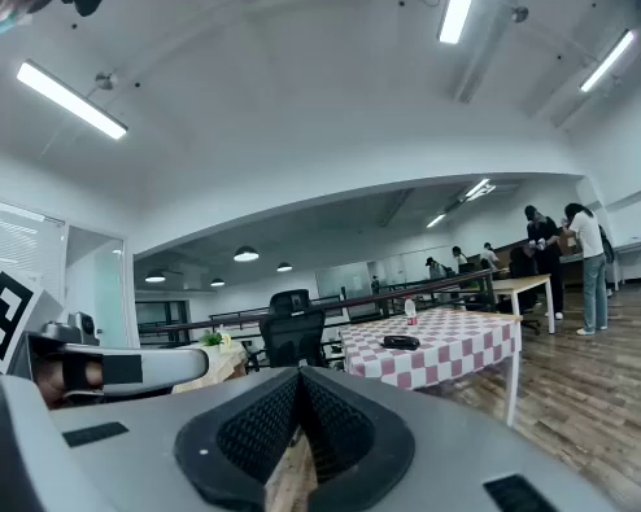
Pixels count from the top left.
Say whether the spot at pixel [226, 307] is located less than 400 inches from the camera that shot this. yes
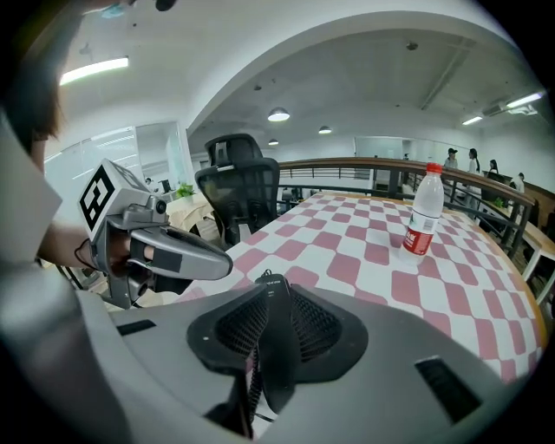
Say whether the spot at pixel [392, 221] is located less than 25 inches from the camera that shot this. yes
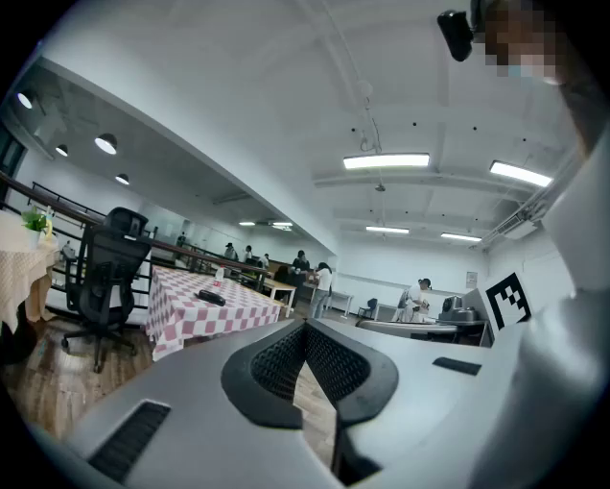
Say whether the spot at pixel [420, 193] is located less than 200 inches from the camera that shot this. yes
